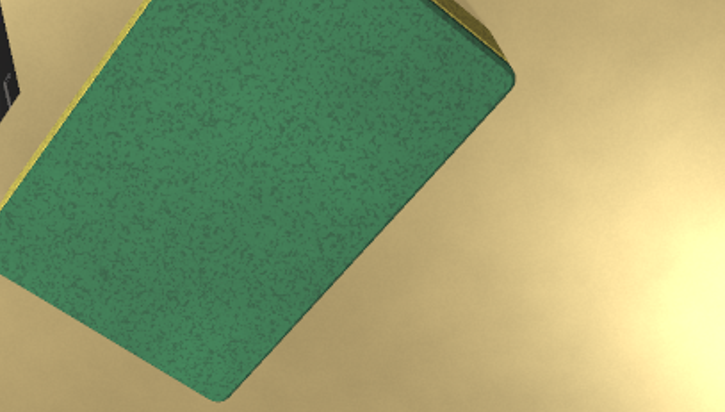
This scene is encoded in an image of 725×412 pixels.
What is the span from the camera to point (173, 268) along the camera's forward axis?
0.24 meters

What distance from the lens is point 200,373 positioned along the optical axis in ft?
0.83

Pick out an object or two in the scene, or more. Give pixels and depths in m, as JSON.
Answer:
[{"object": "sponge", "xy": [246, 134], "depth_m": 0.225}]

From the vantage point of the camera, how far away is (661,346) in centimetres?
29.9

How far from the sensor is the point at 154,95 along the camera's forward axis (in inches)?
8.65

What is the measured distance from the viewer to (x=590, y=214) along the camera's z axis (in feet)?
0.91
